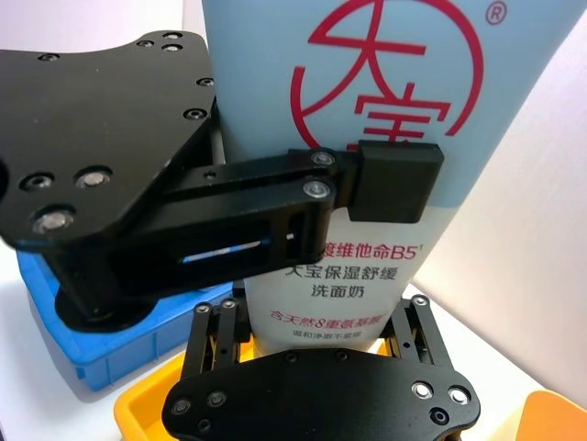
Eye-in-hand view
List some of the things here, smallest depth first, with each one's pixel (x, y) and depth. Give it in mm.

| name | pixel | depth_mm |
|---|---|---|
| orange plastic object | [138, 411] | 290 |
| blue plastic box | [98, 359] | 299 |
| orange plastic object | [546, 415] | 325 |
| yellow plastic tray | [545, 415] | 325 |

